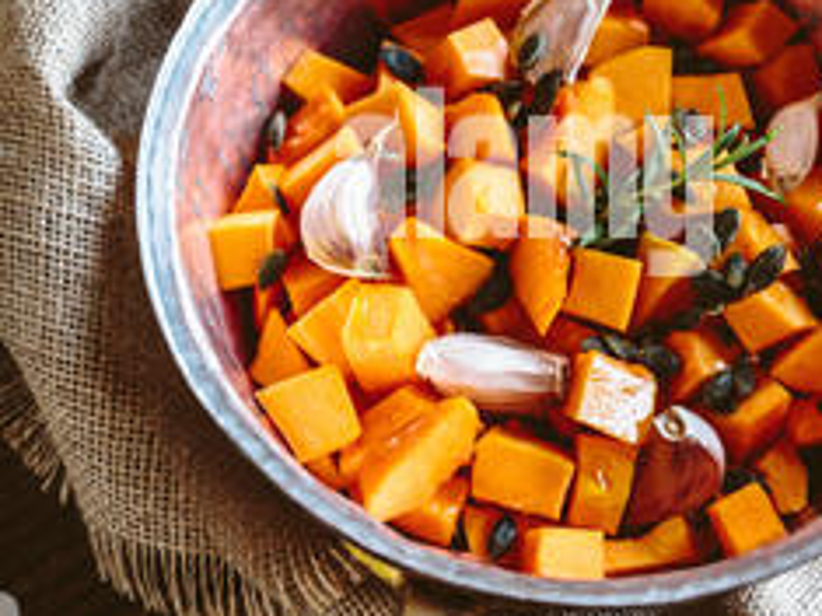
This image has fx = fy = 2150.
Prompt: What is the depth value of the diced pumpkin cube at pixel (417, 460)? (in cm) Number only.
Response: 48.5

Prompt: How long is the peeled garlic clove at pixel (494, 372), measured along its longest visible side? (in cm) Number only.
Response: 3.5

Prompt: I'm curious how long the diced pumpkin cube at pixel (417, 460) is. (in cm) Number only.
Response: 3.3

